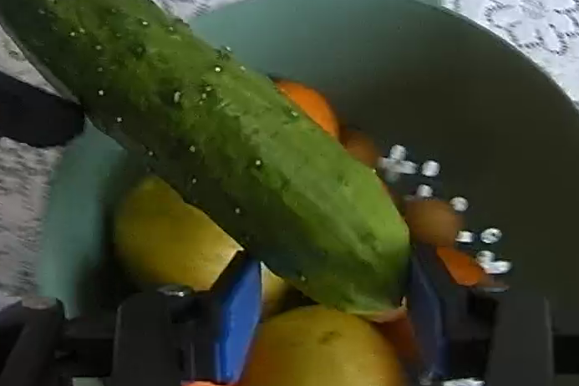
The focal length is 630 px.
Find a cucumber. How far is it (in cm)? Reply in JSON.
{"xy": [215, 130], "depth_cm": 13.4}
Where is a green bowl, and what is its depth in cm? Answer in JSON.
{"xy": [406, 70], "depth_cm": 25.7}
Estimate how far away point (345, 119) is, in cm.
28.2
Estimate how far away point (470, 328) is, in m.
0.095
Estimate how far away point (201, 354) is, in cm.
9.1
